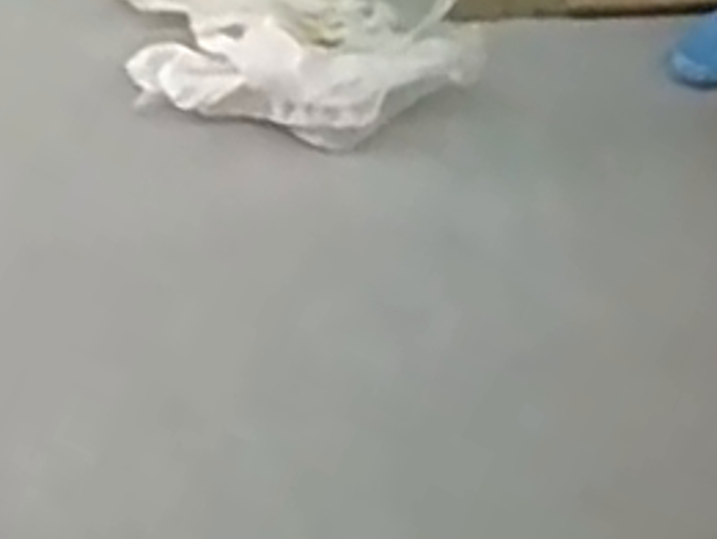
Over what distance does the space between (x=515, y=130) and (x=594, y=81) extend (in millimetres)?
32

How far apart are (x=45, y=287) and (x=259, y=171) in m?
0.074

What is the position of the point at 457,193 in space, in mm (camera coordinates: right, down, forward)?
(30, -23, 535)

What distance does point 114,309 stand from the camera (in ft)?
1.653

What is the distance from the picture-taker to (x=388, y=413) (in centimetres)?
51.5

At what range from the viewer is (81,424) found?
0.491m

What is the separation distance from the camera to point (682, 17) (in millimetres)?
559

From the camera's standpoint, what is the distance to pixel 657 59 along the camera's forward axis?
555 mm

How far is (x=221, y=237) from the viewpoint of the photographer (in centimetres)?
51.8

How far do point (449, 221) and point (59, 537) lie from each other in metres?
0.152

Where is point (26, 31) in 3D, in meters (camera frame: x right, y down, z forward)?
(-0.103, -0.074, 0.537)

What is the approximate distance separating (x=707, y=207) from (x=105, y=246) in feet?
0.602

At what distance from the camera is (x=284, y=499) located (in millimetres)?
502

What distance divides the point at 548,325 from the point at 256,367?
8.9 centimetres

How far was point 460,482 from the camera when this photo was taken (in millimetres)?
511

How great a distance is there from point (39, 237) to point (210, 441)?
0.257ft

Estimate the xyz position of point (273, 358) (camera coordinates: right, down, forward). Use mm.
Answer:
(-25, 26, 512)

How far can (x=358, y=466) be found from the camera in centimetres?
51.0
